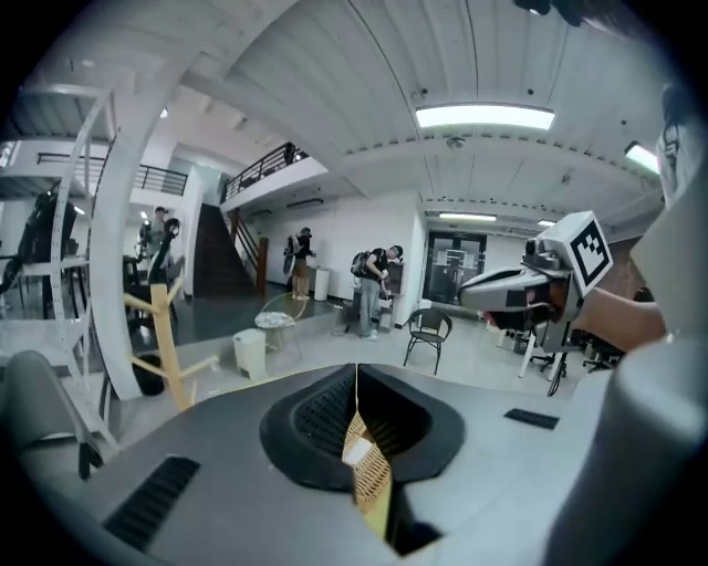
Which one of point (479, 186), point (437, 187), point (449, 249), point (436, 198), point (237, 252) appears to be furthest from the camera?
point (449, 249)

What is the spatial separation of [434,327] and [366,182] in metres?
2.934

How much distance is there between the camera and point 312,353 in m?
2.002

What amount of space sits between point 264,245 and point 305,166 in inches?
74.99

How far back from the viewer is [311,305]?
3.155 metres

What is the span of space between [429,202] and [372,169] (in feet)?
5.768

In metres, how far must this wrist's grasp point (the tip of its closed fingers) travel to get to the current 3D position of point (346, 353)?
2.189

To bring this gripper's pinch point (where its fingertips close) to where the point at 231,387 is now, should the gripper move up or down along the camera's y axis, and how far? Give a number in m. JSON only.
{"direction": "down", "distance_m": 0.879}

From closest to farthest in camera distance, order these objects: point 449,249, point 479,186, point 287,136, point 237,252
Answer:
point 287,136 < point 479,186 < point 237,252 < point 449,249

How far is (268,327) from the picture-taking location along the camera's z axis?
4.850ft

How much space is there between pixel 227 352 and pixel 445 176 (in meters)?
4.060

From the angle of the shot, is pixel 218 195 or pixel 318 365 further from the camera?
pixel 218 195

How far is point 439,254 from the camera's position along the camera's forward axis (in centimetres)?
513.0

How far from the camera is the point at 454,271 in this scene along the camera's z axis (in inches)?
193.89

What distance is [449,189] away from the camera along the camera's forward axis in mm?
2857

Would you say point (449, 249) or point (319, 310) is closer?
point (319, 310)

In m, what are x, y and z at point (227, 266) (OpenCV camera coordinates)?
(-3.023, -0.360, 3.357)

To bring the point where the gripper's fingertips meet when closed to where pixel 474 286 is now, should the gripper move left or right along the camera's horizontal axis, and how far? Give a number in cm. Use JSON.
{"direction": "right", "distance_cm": 13.7}

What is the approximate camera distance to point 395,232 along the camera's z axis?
3240mm

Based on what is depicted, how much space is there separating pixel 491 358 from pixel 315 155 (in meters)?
4.009

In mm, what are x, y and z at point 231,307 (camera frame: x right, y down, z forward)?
(-1951, 406, 2260)

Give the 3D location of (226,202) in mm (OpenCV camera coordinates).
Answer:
(-4502, -2768, 4621)

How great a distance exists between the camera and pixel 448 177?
246.1 centimetres

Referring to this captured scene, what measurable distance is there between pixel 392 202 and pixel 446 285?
3.354 m

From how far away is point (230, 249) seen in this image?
3840 millimetres

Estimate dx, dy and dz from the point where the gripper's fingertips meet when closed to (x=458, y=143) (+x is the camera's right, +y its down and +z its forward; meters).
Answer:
(1.051, -1.492, 1.147)
